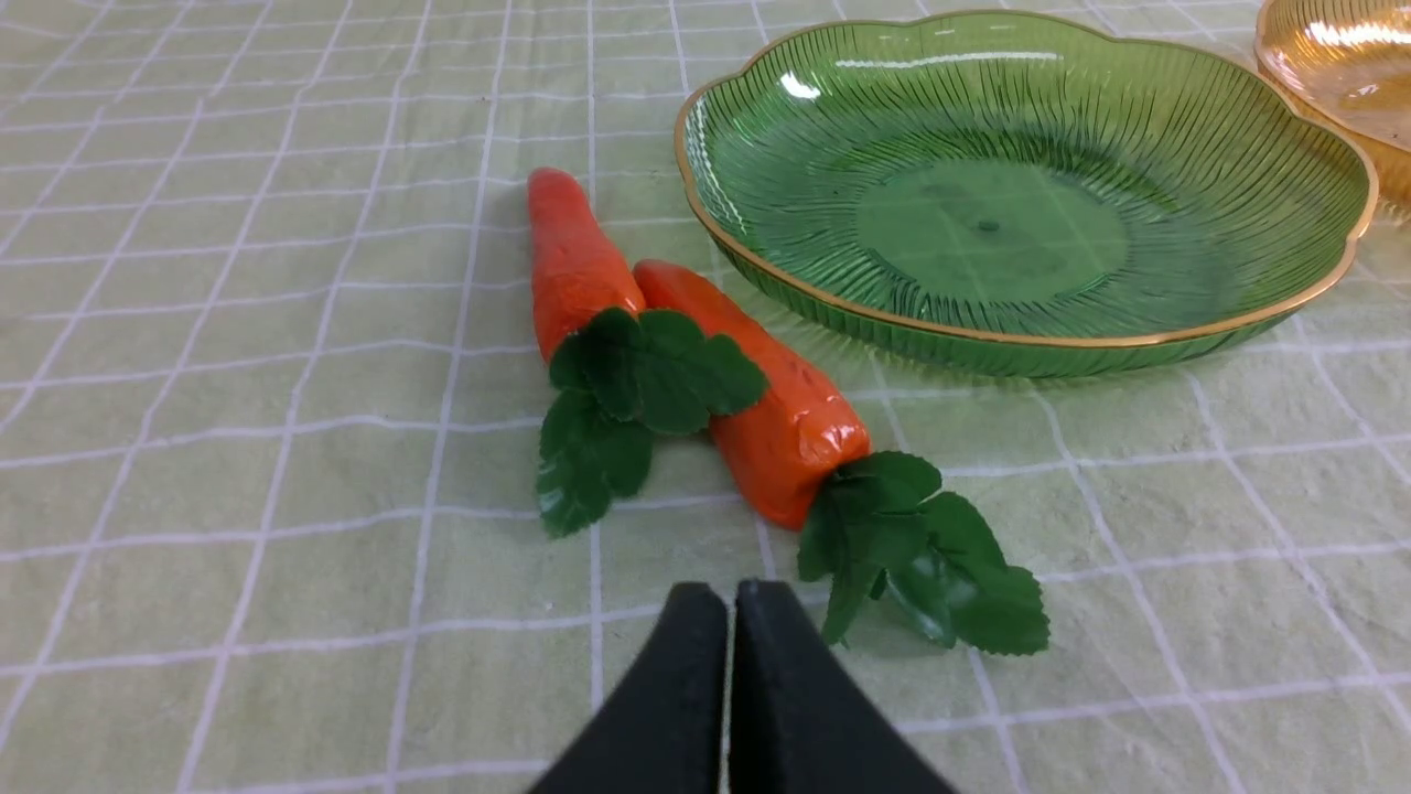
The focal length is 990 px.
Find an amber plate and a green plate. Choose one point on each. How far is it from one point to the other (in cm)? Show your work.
Amber plate: pixel (1329, 42), depth ~ 46.6 cm
Green plate: pixel (1036, 196), depth ~ 41.4 cm
Gap in the image plane ~ 17.6 cm
Depth gap = 46.6 - 41.4 = 5.2 cm
Distance = sqrt(gap in the image plane**2 + depth gap**2) = sqrt(17.6**2 + 5.2**2) = 18.4 cm
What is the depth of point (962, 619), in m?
0.25
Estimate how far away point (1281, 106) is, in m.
0.39
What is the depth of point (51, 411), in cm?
32.7
